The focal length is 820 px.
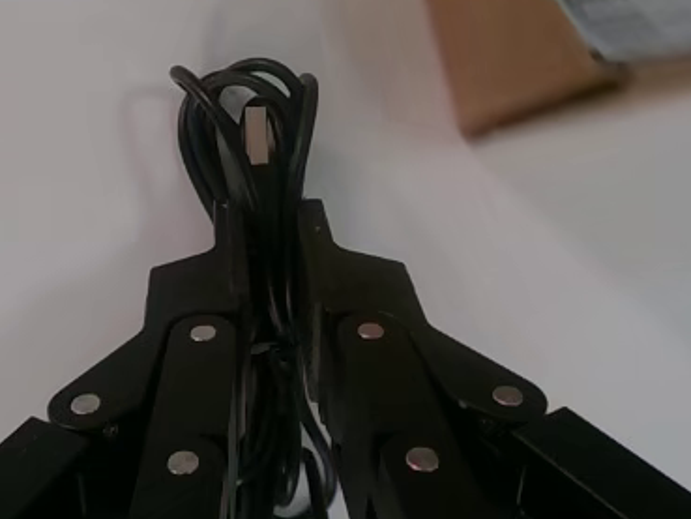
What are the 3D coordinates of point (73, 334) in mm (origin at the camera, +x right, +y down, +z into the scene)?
(-62, 17, 181)

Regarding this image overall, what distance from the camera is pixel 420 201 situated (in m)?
0.24

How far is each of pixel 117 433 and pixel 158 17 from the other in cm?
13.1

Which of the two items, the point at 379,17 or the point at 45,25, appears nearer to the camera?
the point at 45,25

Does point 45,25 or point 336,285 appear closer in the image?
point 336,285

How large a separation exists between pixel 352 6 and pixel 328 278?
12.3 centimetres

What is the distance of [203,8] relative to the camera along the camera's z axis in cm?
20.6

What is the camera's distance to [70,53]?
0.608 feet

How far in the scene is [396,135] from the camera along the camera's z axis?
0.24 meters

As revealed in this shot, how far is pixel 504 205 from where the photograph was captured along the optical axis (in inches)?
10.15

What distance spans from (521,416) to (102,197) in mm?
119

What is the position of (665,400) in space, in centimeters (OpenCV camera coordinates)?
(10.3, 4.6, 28.9)

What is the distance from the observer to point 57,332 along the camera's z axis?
179 mm

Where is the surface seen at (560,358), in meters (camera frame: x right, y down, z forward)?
(0.064, 0.030, 0.264)

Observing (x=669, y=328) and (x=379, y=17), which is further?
(x=669, y=328)

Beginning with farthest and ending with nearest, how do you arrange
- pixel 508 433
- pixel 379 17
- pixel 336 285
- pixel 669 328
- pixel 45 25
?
pixel 669 328 → pixel 379 17 → pixel 45 25 → pixel 336 285 → pixel 508 433

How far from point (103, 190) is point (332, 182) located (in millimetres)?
64

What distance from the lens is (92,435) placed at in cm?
9.4

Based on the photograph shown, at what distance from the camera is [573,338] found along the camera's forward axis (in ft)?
0.88

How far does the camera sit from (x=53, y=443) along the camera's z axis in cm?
9.1

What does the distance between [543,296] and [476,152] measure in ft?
0.16

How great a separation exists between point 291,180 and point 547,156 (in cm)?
13.0

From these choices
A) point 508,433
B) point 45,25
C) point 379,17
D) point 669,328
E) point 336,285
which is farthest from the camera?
point 669,328
